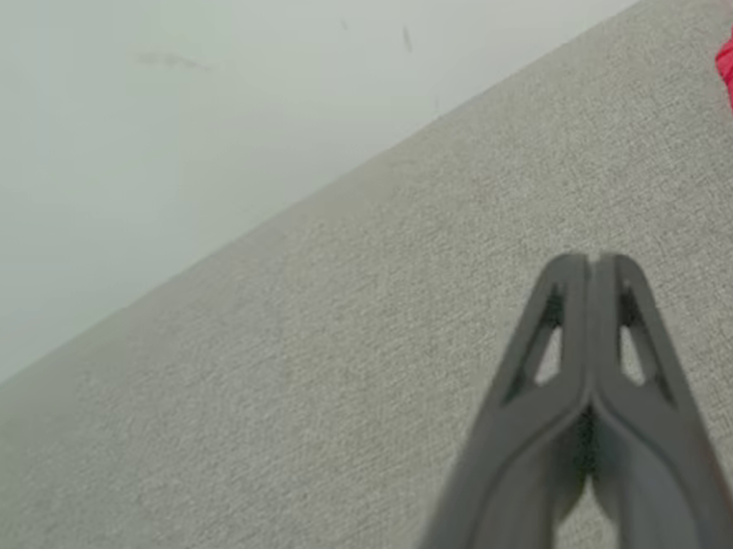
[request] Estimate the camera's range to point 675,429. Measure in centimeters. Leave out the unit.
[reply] 7.1
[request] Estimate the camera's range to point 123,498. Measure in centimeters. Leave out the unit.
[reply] 34.1
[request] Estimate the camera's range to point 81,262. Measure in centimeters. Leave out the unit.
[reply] 77.4
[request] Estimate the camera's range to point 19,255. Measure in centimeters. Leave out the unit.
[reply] 77.7
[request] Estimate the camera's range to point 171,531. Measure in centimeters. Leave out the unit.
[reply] 30.7
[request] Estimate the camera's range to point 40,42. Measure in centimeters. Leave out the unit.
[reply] 66.2
